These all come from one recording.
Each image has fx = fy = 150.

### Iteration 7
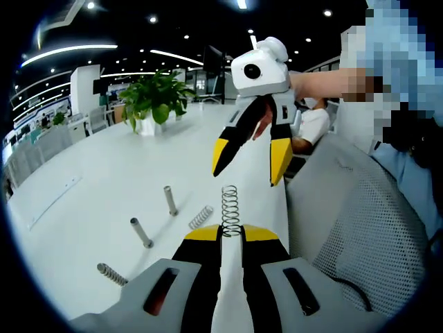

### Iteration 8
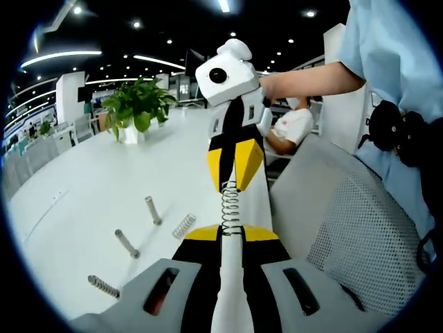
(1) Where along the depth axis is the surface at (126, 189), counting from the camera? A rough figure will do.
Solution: 30 centimeters
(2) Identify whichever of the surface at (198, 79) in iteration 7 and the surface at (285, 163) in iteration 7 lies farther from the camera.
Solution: The surface at (198, 79) in iteration 7
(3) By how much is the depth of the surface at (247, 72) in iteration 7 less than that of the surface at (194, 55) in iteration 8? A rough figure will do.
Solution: 128 centimeters
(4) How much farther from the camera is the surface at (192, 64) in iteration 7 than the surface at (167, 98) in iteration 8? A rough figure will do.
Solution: 481 centimeters
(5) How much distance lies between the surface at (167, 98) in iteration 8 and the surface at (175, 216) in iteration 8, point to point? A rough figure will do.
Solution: 53 centimeters
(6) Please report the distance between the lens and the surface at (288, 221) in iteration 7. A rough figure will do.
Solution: 25 centimeters
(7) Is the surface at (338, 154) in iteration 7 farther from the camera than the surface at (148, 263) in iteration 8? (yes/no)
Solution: Yes
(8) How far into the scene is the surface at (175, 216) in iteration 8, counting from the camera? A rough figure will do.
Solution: 25 centimeters
